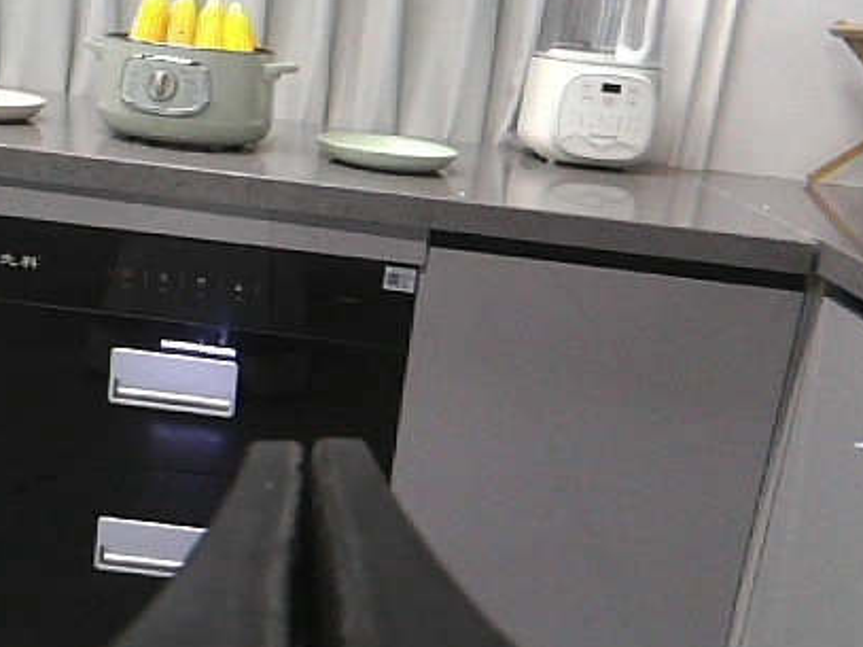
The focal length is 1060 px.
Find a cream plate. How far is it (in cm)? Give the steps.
Pixel: (389, 149)
Opposite edges: (324, 148), (455, 157)
Span in pixels = sqrt((455 - 324)^2 + (157 - 148)^2) = 131 px
Actual span ≈ 18.2 cm
Depth = focal length * actual span / span in pixels = 1060 * 18.2 / 131 = 147.3 cm
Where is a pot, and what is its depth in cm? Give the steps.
Pixel: (164, 92)
Opposite edges: (99, 82), (270, 102)
Span in pixels = sqrt((270 - 99)^2 + (102 - 82)^2) = 172 px
Actual span ≈ 22.8 cm
Depth = focal length * actual span / span in pixels = 1060 * 22.8 / 172 = 140.5 cm
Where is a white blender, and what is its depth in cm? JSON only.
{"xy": [592, 85], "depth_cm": 165.4}
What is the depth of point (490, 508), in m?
1.379
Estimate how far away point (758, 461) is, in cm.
135.6
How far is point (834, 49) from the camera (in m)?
1.821
